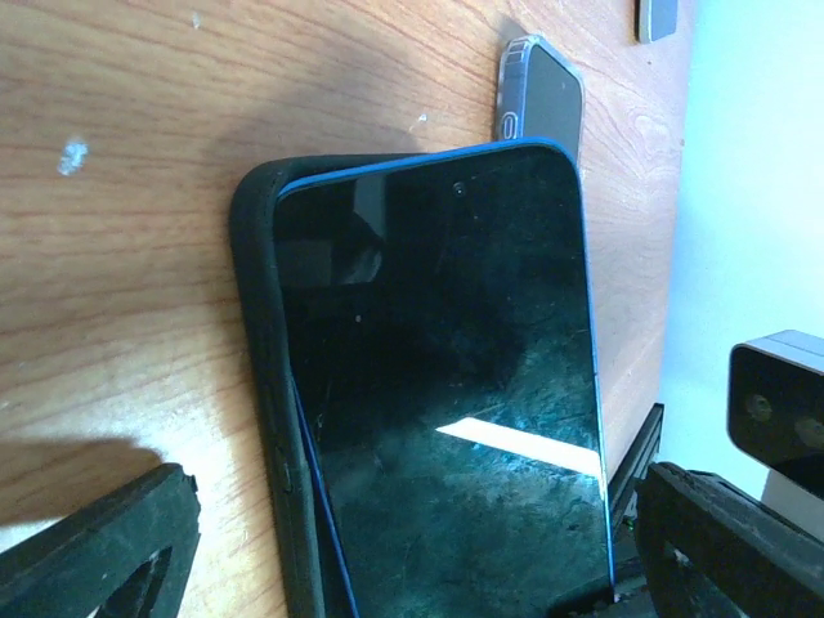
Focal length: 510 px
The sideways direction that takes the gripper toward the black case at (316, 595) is left.
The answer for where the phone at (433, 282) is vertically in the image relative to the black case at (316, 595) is up.
